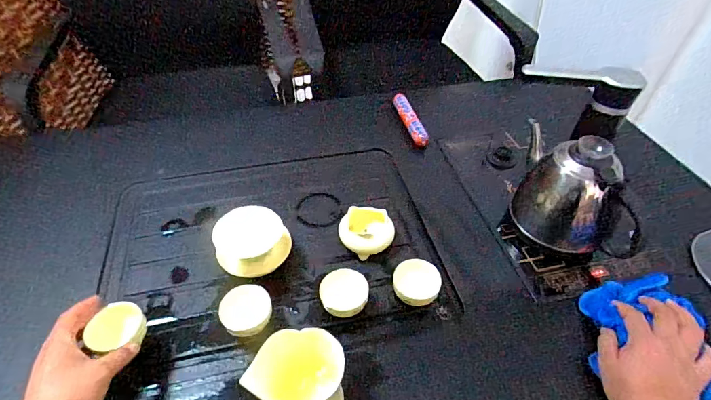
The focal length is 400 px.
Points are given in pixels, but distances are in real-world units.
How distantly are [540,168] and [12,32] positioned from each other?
3.798ft

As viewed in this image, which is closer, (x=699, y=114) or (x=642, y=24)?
(x=699, y=114)

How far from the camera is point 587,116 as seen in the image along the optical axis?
23.89 inches

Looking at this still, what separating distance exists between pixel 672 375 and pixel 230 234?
52.8cm

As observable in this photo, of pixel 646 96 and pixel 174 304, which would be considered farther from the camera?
pixel 646 96

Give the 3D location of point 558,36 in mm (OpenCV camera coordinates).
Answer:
(585, -473, 1143)

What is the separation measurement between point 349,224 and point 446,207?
0.176m

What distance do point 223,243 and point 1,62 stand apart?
32.82 inches

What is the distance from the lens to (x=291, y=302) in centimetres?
52.3

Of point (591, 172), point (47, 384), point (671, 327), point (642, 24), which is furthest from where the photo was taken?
point (642, 24)

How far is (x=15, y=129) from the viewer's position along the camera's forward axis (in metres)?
0.961

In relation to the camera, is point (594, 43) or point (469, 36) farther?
point (469, 36)

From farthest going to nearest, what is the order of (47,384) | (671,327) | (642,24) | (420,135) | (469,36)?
(469,36)
(642,24)
(420,135)
(671,327)
(47,384)

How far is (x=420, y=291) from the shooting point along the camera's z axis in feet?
1.631

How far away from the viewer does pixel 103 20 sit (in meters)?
1.022

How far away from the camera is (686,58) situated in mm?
833

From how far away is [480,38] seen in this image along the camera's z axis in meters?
1.476

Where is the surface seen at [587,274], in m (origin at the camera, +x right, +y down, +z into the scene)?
(0.324, 0.105, 0.553)

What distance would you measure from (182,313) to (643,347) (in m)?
0.542

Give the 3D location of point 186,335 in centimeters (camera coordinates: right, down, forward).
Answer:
(-20.8, 16.7, 48.8)

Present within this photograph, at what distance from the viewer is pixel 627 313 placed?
1.540 ft

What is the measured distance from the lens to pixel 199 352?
1.564 ft

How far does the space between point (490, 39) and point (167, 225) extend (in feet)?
4.223
